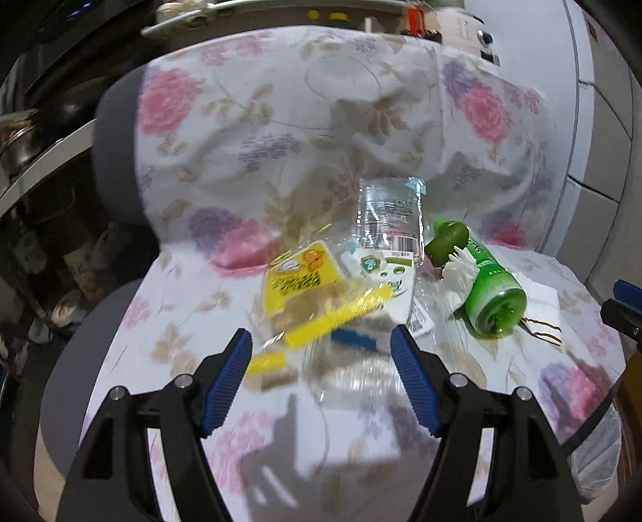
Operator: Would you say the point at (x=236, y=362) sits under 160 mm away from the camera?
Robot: Yes
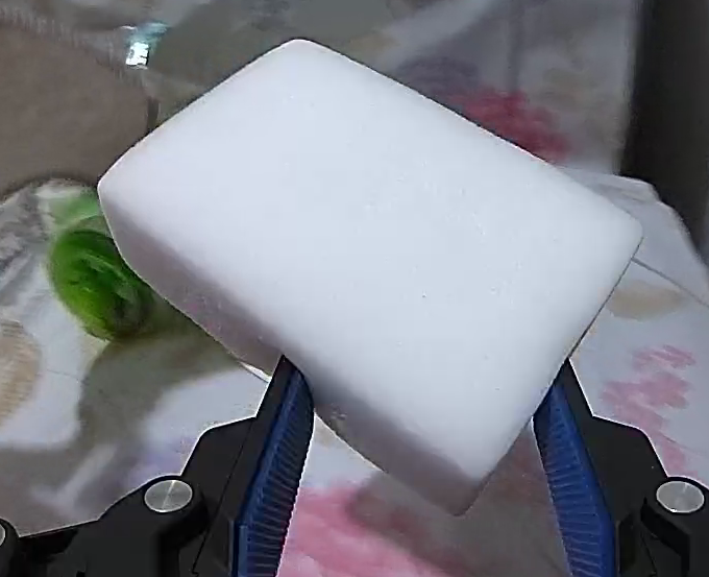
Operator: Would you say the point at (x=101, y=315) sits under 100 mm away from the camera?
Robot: No
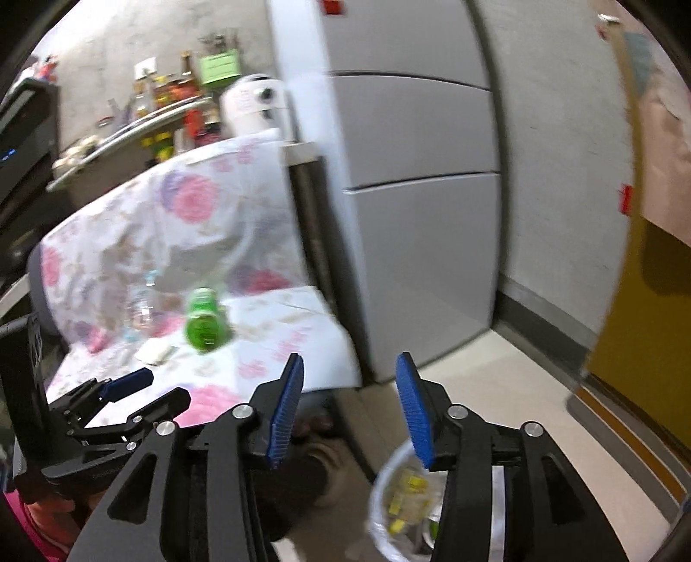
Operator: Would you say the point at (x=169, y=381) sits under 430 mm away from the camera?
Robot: Yes
